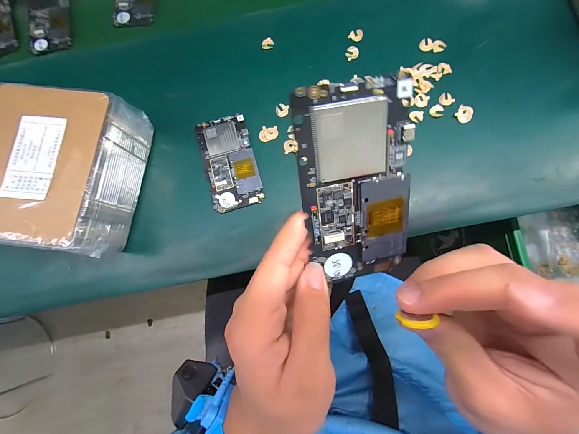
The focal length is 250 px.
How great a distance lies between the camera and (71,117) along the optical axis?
26.5 centimetres

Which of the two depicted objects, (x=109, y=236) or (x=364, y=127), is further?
(x=109, y=236)

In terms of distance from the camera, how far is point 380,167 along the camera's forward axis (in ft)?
0.475

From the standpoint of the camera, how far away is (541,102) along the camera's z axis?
33.4 cm

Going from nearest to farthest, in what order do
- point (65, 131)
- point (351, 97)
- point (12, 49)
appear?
point (351, 97)
point (65, 131)
point (12, 49)

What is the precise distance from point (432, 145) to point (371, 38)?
0.175 metres

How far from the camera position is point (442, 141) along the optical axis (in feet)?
1.054

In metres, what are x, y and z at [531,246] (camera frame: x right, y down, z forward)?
(0.539, 0.065, 0.558)

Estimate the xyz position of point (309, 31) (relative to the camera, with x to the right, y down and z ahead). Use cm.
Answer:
(2.8, -26.2, 35.5)

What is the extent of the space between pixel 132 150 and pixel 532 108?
518 mm

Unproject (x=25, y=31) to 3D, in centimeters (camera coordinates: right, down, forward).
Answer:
(-41.4, -29.1, 39.3)

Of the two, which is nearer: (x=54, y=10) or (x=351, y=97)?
(x=351, y=97)

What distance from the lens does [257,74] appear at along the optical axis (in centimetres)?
35.4

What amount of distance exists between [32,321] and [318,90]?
1.303 metres

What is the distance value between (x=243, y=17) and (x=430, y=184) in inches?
14.07

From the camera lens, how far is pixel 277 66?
353 millimetres

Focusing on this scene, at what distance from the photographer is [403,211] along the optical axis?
159mm

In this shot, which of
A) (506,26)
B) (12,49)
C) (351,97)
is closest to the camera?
(351,97)

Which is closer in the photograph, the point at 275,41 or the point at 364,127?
the point at 364,127

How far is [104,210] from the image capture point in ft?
0.892

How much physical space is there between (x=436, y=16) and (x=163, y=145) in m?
0.420

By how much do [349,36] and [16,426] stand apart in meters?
1.632

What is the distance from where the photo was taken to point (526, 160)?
12.73 inches
